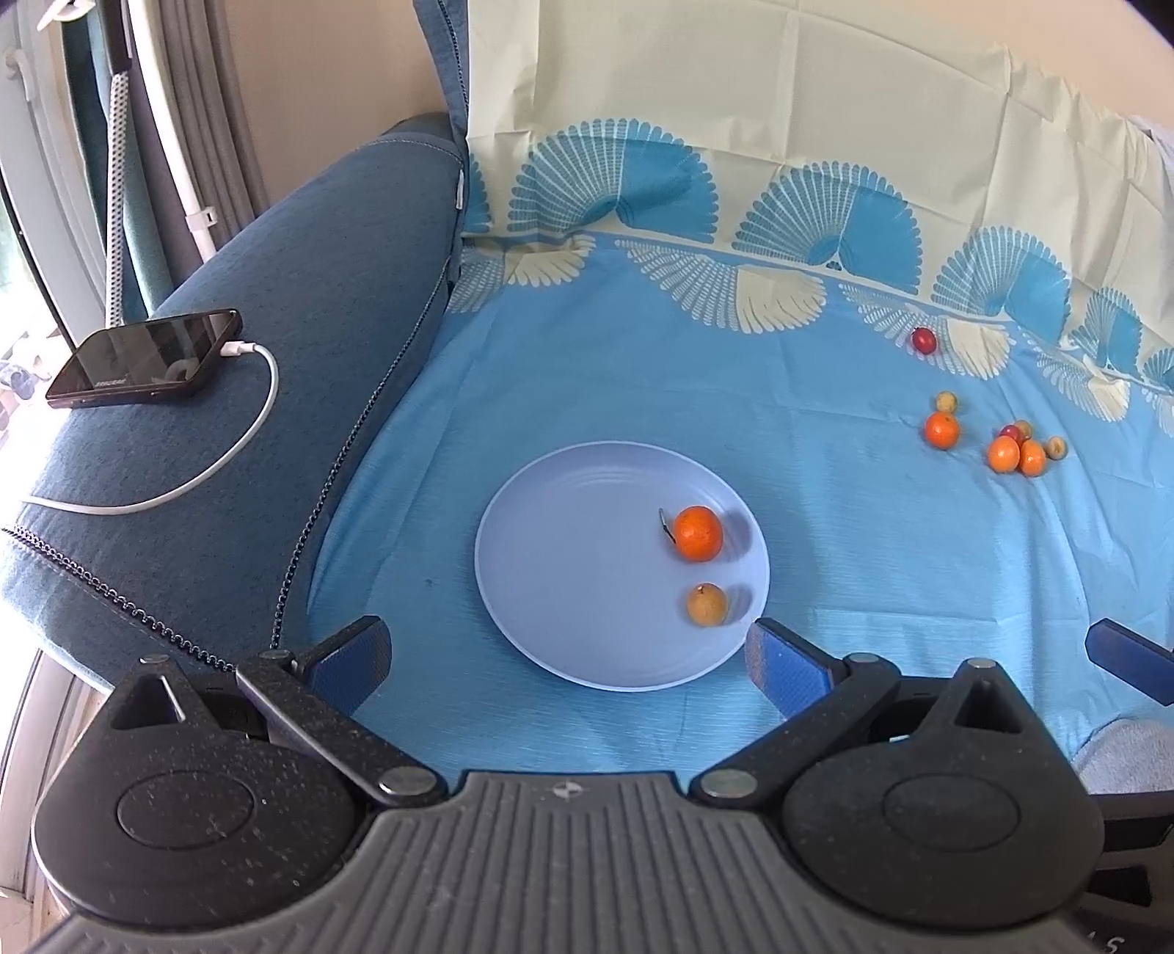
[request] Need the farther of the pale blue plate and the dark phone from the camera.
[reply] the pale blue plate
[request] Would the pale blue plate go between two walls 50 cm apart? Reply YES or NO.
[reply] YES
